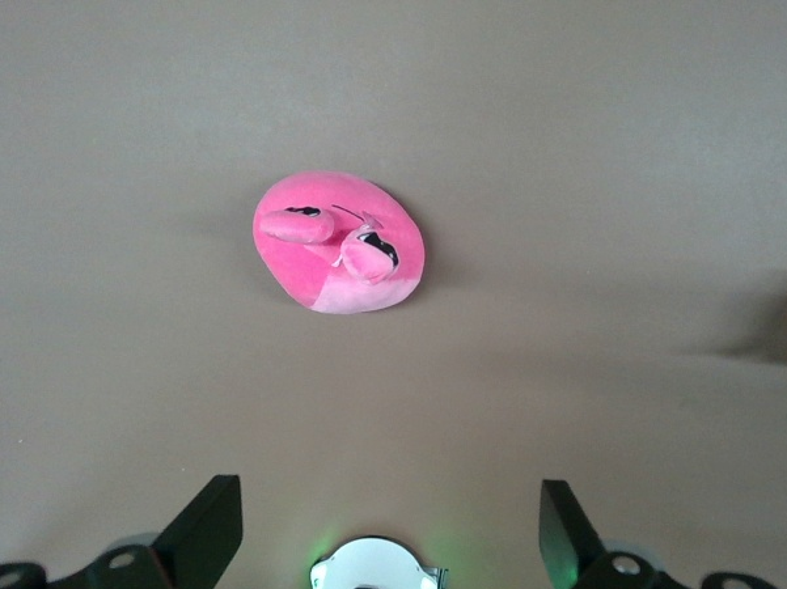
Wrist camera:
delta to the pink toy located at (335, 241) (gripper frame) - 2.7 inches to the left, 4.2 inches up, 12.0 inches forward
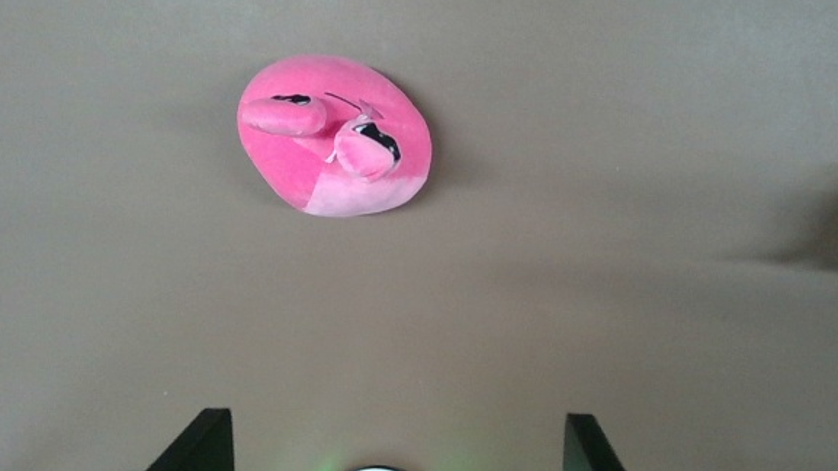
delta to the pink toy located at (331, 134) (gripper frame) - 2.9 inches to the left, 4.6 inches up, 11.8 inches forward
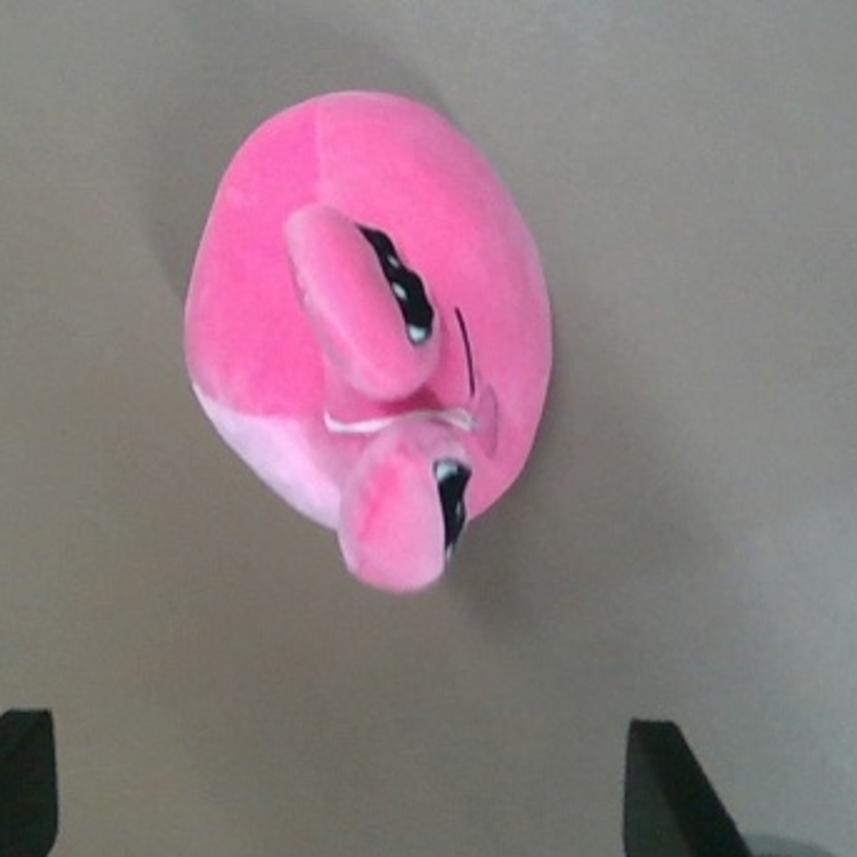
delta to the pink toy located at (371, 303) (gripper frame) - 0.1 inches to the right, 3.3 inches up, 4.5 inches forward
